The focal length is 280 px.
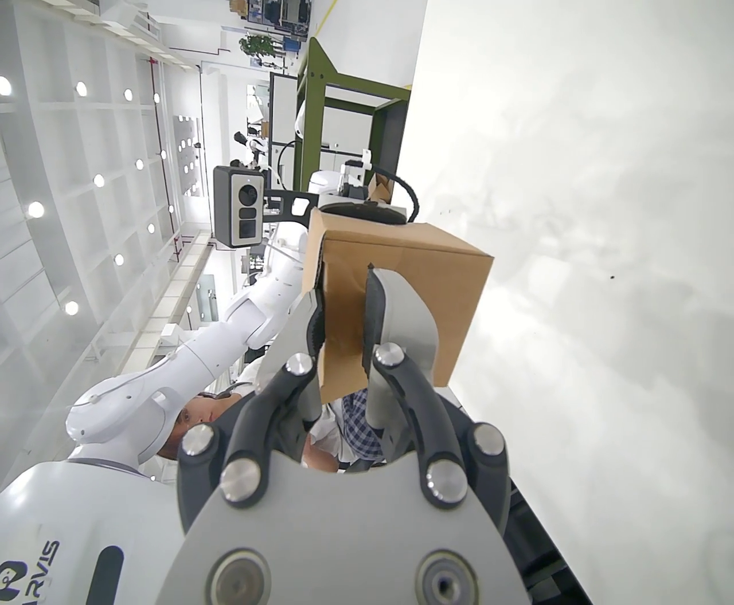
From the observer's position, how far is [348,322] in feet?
0.435

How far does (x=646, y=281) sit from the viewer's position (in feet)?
0.640

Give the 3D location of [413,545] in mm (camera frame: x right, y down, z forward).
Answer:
(10, 46, 47)

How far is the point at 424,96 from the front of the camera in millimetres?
461

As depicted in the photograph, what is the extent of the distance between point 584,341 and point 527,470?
178mm

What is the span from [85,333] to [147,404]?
5320 millimetres

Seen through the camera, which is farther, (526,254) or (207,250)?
(207,250)

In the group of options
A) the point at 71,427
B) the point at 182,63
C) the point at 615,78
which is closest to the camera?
the point at 615,78

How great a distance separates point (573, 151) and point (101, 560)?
0.587 meters

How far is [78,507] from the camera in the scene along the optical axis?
9.55 inches

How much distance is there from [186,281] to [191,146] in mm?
2921

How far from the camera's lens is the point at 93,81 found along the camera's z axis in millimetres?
3789

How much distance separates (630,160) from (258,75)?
6820 mm

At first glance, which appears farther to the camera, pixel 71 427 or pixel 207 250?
pixel 207 250

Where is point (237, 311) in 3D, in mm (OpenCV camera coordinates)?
(-236, 39, 522)

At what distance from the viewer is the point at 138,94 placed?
485.3cm

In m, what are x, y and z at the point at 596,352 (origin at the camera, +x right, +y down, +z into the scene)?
(0.213, 0.054, 0.233)

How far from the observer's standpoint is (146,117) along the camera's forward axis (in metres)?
5.212

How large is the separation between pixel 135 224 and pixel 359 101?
6.125m

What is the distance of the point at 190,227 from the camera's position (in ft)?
20.542

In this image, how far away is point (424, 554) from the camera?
46 millimetres

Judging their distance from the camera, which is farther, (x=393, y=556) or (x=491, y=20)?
(x=491, y=20)

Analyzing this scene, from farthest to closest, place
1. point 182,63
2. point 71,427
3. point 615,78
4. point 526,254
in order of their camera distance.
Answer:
point 182,63
point 71,427
point 526,254
point 615,78
